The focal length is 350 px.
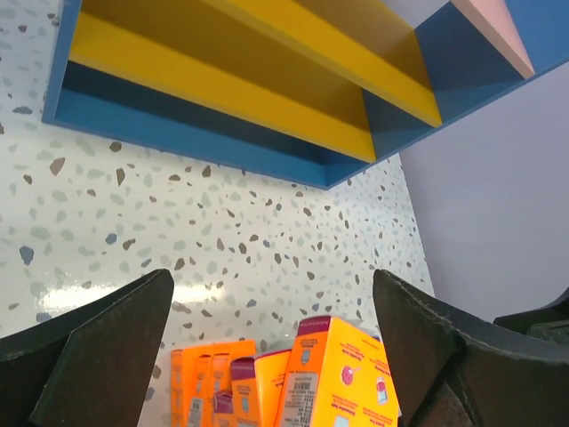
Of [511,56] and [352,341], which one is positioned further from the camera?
[511,56]

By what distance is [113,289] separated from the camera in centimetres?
42.5

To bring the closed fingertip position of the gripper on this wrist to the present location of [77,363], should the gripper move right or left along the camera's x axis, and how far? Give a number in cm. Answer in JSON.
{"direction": "left", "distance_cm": 4.1}

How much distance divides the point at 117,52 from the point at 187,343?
1.193ft

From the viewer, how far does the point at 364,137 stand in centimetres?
64.2

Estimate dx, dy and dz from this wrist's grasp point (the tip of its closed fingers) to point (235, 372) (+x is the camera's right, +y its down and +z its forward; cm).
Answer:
(-4.0, 11.2, 15.4)

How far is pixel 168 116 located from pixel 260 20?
27.0 cm

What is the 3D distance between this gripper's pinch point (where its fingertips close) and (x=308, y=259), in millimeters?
507

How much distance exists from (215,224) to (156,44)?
262 mm

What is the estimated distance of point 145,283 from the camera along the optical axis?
12.0 cm

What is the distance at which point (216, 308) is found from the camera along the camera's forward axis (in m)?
0.50

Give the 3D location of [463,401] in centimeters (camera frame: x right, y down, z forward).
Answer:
(3.7, 4.0, 7.3)

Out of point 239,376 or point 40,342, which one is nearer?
point 40,342

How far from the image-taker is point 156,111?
0.54 metres

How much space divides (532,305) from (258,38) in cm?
77.7

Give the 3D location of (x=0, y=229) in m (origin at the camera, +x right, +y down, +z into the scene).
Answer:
(-0.317, 0.015, 0.375)

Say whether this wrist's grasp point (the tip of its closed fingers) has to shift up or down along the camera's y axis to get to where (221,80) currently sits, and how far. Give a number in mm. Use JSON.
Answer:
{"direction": "up", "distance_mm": 206}

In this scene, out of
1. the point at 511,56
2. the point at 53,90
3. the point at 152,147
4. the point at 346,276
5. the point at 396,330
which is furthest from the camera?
the point at 346,276

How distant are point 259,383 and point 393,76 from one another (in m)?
0.43

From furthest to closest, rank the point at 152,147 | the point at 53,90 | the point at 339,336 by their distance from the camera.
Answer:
the point at 152,147 > the point at 53,90 > the point at 339,336

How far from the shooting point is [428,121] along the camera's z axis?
53.5 cm

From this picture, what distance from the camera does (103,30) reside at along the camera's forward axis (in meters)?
0.37

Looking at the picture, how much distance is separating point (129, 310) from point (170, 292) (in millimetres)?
39

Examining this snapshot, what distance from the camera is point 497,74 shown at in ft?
1.60

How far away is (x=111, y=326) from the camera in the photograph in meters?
0.10

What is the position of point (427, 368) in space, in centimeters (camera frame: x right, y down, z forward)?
(3.7, 4.1, 9.2)

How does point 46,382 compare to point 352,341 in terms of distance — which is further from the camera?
point 352,341
